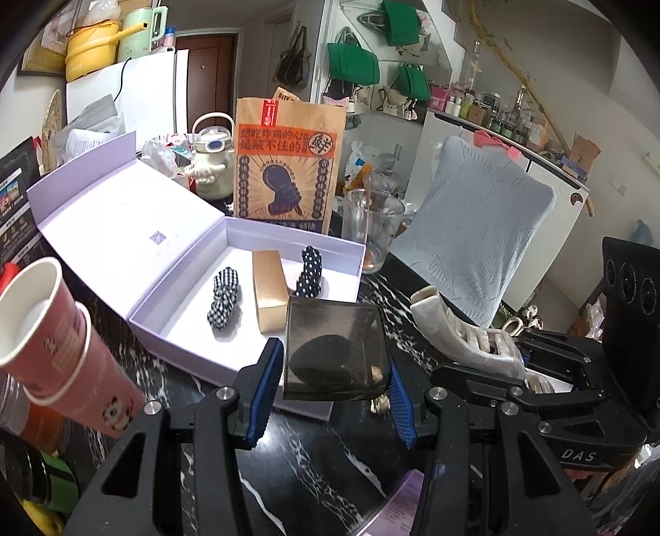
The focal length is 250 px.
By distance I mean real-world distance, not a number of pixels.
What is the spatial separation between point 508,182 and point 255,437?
92.6 centimetres

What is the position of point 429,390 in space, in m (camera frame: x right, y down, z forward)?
(0.035, 0.039, 0.077)

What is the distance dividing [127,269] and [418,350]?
1.191 feet

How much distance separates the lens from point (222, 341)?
264 mm

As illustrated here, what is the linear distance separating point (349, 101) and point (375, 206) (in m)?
1.757

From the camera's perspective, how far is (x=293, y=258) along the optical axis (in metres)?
0.379

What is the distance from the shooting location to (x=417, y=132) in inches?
69.98

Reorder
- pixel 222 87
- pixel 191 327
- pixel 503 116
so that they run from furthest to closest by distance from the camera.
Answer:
pixel 222 87, pixel 503 116, pixel 191 327

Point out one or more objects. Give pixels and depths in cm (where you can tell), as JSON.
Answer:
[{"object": "gingham scrunchie", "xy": [225, 303], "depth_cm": 26.5}, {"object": "gold carton", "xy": [270, 297], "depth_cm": 26.3}, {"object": "black marble table", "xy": [322, 466], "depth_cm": 18.3}, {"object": "pale blue cushion", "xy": [474, 239], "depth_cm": 72.9}, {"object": "printed paper bag", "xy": [285, 165], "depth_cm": 32.8}, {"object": "open lavender gift box", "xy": [194, 351]}]

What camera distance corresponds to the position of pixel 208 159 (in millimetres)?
431

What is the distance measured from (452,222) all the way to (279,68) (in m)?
2.039

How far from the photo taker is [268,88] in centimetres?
213.6

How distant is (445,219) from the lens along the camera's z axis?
782mm

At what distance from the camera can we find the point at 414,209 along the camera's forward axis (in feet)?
5.270

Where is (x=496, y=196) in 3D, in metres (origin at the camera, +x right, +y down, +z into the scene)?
(0.550, -0.274, 0.672)

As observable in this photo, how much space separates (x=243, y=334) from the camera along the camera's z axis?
0.905 feet

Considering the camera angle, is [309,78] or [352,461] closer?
[352,461]

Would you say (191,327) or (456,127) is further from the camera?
(456,127)
